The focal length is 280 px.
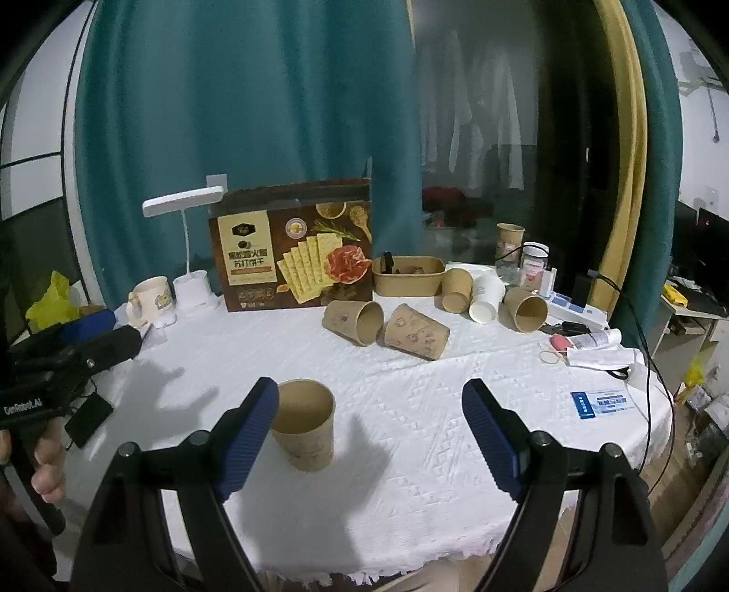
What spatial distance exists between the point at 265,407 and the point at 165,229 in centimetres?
71.9

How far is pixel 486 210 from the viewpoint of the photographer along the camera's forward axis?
4.208ft

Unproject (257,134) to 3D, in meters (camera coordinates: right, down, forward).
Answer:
(-0.248, -0.382, 0.506)

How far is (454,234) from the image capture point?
1.216 m

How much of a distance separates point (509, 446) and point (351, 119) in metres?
0.642

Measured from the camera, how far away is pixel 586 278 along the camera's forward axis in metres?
0.454

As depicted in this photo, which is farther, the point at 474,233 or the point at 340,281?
the point at 474,233

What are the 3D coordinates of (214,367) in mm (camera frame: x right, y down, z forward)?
(-259, 105, 413)

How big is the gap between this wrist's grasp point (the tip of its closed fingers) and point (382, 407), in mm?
239

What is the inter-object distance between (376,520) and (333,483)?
0.062m

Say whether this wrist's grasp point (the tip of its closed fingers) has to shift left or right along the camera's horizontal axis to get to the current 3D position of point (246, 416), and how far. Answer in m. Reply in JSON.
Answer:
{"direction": "left", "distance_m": 0.043}

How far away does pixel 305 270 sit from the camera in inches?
21.81

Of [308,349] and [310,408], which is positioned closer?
[310,408]

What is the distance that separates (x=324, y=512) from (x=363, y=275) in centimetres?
44.5

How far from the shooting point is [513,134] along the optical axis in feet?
3.494

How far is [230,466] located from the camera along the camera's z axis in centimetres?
6.5

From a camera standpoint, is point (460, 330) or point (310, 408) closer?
point (310, 408)

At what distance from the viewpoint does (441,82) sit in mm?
977

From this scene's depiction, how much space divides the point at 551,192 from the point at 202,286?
4.364 feet

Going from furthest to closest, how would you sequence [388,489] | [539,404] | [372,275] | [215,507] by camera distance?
1. [372,275]
2. [539,404]
3. [388,489]
4. [215,507]

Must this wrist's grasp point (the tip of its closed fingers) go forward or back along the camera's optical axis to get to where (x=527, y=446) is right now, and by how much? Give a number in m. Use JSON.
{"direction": "back", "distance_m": 0.062}

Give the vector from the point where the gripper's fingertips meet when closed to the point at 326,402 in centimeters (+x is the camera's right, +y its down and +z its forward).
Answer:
(-4.2, 6.2, 13.8)

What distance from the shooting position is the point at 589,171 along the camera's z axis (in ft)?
2.376

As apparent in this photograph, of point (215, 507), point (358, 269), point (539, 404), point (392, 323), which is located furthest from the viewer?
point (358, 269)

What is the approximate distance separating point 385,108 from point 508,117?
3.400 ft

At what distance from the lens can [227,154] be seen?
1.691ft

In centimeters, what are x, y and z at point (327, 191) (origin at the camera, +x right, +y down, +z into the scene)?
(-7.5, -21.1, 48.9)
